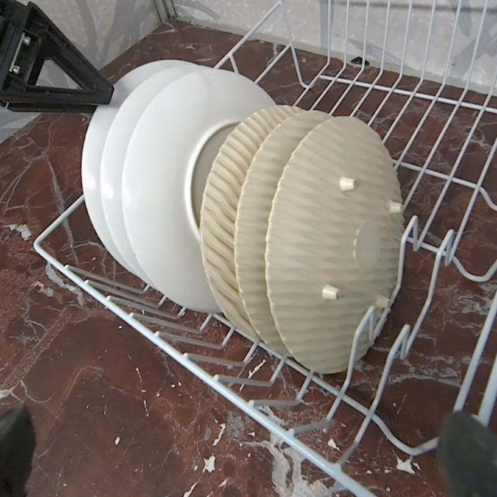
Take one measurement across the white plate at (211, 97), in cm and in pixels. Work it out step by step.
True span ~ 17.9 cm
Edges: (157, 289), (215, 70)
Apparent span = sqrt((215 - 157)**2 + (289 - 70)**2) = 227 px
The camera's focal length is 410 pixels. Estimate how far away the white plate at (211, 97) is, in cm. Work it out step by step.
Distance from the camera = focal length * true span / apparent span = 410 * 17.9 / 227 = 32.3 cm
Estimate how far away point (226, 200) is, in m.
0.284
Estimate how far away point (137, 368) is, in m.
0.383
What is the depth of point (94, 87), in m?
0.330
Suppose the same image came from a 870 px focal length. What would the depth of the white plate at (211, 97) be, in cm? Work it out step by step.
Distance from the camera = focal length * true span / apparent span = 870 * 17.9 / 227 = 68.6 cm
